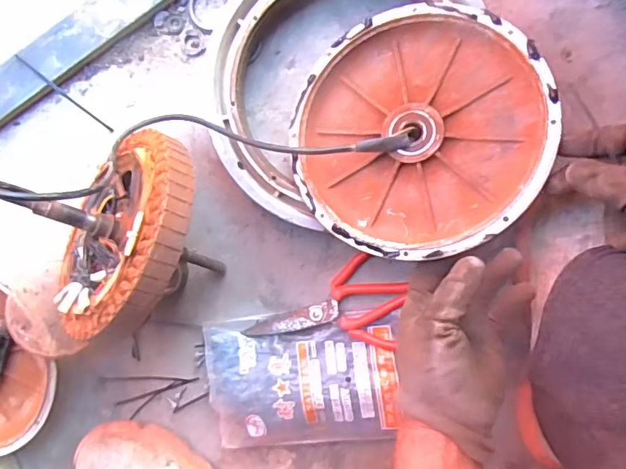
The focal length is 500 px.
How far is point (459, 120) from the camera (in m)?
0.43
